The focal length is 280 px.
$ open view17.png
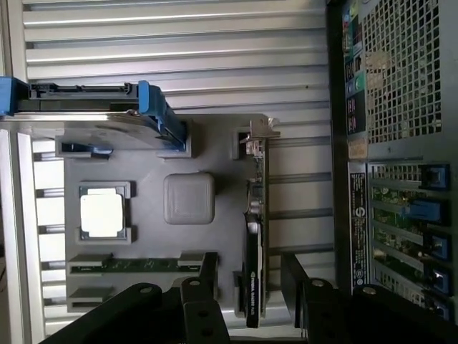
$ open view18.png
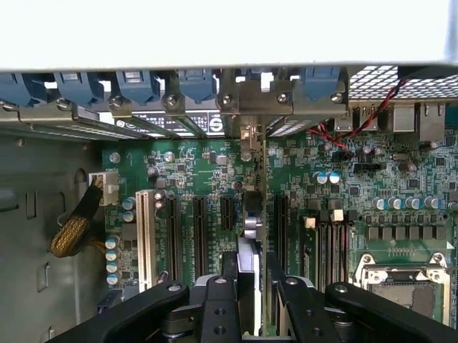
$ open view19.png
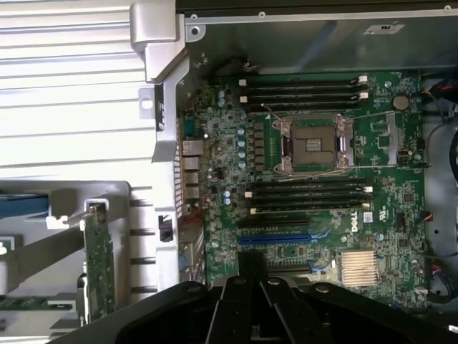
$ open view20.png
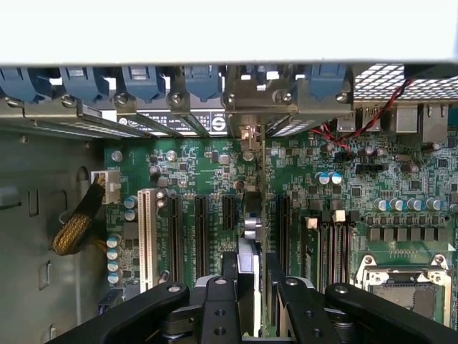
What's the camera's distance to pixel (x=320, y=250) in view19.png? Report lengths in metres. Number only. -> 0.357
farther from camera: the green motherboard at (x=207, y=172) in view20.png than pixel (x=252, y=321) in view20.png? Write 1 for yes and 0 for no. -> 1
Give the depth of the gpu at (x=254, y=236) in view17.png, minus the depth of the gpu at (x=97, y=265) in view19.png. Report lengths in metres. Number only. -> -0.089
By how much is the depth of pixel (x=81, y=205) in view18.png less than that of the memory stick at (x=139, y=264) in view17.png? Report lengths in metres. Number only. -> 0.131
